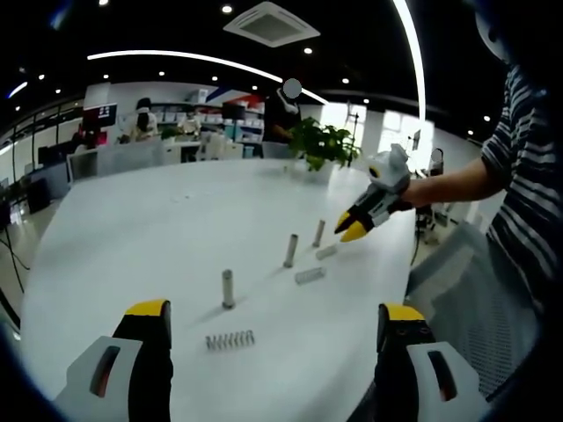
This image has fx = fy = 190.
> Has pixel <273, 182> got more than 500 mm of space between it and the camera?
yes
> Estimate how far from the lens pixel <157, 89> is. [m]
It's about 3.115 m away.
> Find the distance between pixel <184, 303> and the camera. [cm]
Close to 19.7 cm.
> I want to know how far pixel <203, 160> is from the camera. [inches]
It's roughly 105.0 in from the lens.
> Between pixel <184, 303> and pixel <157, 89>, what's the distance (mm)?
About 5367 mm.
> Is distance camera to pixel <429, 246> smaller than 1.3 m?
no
